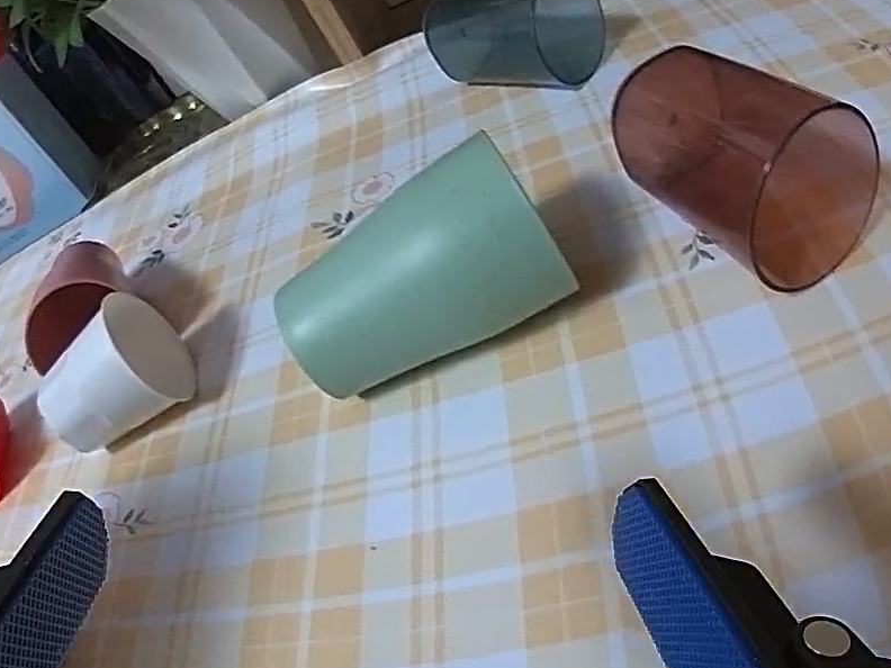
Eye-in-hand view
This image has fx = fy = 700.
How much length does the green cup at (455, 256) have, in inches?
It comes to about 4.2 inches.
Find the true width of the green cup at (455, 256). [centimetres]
Approximately 6.1 centimetres.
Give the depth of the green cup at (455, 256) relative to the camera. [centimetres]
It's about 24.3 centimetres away.
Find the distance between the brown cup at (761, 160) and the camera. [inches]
It's about 7.4 inches away.
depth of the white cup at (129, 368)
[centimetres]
Approximately 31.4 centimetres.
